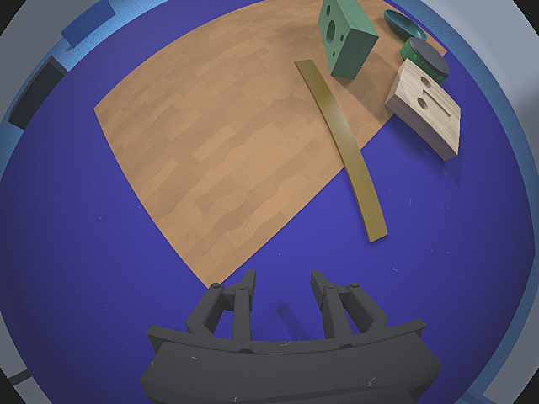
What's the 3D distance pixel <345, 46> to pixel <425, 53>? ~6.7 in
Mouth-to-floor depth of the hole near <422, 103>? ~0.3 in
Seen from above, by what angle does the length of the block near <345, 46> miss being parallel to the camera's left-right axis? ~89°
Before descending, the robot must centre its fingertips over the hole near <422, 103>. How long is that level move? ~9.2 in
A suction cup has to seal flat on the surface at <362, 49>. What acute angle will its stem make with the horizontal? ~0°
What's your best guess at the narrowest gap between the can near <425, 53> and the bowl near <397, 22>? ~0.7 in
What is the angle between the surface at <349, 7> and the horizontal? ~0°
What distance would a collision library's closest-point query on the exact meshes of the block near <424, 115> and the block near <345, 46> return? ~1.7 in
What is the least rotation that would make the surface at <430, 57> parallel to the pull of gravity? ~89°
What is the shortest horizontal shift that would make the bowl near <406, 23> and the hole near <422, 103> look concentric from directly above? ~9.1 in
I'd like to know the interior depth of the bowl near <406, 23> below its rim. ~0.9 in
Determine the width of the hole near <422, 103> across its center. ~0.7 in
